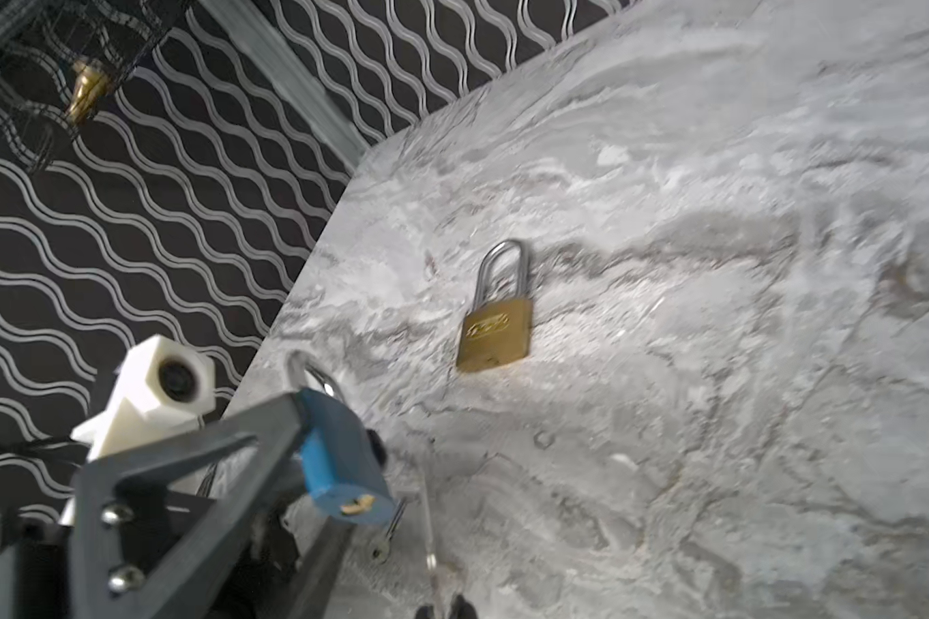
If I want to set a napkin beside the brass padlock at (492, 340) on the side facing the blue padlock at (342, 471), which side of the brass padlock at (492, 340) is that in the image, left or right?
left
After a horizontal flip of the picture, would the blue padlock at (342, 471) sit further to the left or right than the brass padlock at (492, 340)?
right
